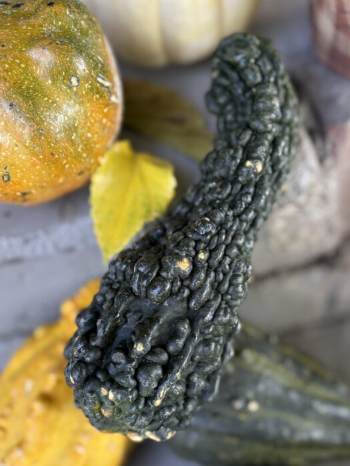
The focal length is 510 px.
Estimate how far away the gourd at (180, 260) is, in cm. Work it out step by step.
Edges: (282, 63), (100, 429)
Actual size ≈ 26.8 cm
Size in the image = sqrt((282 - 100)^2 + (429 - 63)^2) = 409 px
Depth = focal length * actual size / size in the image = 510 * 26.8 / 409 = 33.4 cm
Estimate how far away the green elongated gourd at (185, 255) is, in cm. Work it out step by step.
Edges: (267, 40), (110, 433)
Actual size ≈ 27.7 cm
Size in the image = sqrt((267 - 110)^2 + (433 - 40)^2) = 423 px
Depth = focal length * actual size / size in the image = 510 * 27.7 / 423 = 33.4 cm
